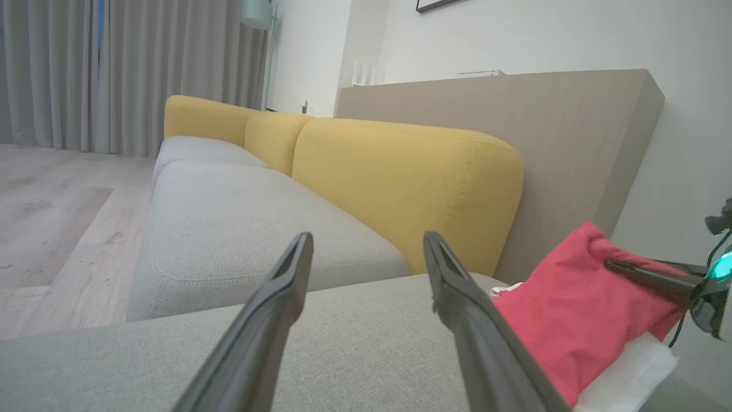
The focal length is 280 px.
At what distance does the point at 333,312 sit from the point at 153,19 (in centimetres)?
352.2

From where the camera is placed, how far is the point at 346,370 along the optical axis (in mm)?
257

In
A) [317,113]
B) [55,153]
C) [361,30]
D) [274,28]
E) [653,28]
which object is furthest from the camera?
[274,28]

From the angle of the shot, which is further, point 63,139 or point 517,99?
point 63,139

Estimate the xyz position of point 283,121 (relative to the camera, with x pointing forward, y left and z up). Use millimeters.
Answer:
(1680, 495, 582)

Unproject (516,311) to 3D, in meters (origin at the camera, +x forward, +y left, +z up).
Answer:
(0.324, -0.177, -0.110)

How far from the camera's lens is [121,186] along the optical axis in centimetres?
176.9

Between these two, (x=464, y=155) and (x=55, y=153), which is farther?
(x=55, y=153)

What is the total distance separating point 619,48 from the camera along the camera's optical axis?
2.779ft

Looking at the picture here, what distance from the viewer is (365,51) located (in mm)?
1778

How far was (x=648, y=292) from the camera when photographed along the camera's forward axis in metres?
0.273

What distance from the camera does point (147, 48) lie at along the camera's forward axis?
2552 millimetres

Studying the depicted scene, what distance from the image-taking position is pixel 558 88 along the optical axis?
755 millimetres

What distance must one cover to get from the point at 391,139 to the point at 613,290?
704mm

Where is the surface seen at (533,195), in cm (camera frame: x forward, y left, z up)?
(80.7, -49.1, 6.6)

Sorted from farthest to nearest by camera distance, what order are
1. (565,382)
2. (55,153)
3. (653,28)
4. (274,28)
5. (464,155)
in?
(274,28)
(55,153)
(653,28)
(464,155)
(565,382)

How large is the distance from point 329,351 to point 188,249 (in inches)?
14.03

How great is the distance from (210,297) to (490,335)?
1.555ft

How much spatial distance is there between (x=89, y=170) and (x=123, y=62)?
4.071 feet

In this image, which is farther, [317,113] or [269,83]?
[269,83]

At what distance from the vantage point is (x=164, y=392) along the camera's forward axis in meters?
0.204

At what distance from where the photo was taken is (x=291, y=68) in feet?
7.995

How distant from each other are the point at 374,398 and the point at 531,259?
2.432 feet
